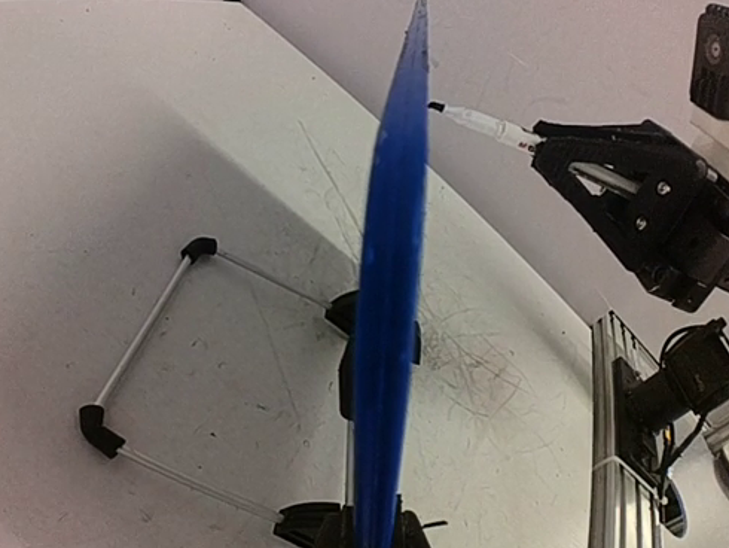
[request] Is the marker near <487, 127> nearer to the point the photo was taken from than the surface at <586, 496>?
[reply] Yes.
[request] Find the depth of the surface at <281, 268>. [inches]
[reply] Approximately 13.9 inches.
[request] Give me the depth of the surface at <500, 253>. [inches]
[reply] Depth: 24.7 inches.
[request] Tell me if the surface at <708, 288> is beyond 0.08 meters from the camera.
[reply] Yes.
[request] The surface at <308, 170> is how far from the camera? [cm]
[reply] 46.9 centimeters.
